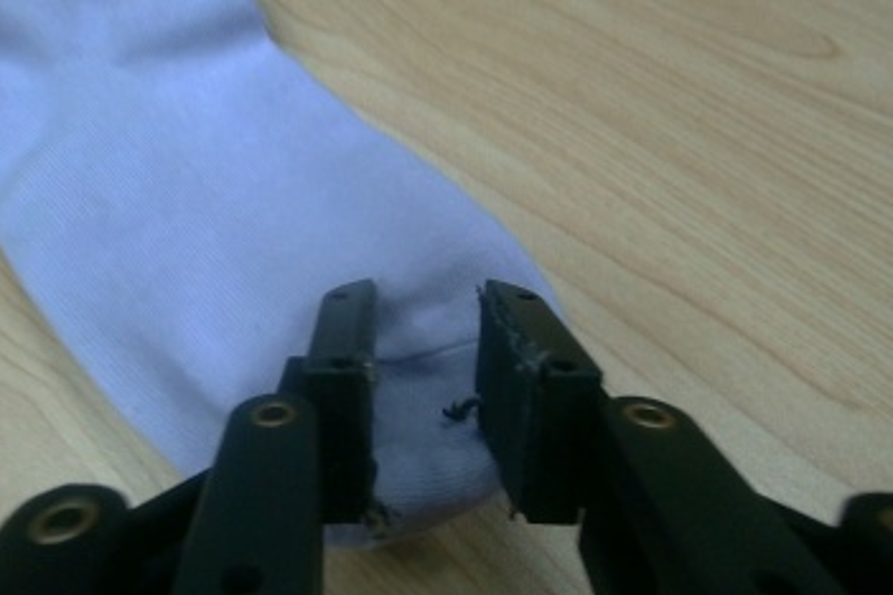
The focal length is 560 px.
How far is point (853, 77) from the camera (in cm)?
15.2
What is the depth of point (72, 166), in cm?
11.5
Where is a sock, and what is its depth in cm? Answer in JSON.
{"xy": [179, 191], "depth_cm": 11.3}
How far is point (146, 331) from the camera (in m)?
0.10
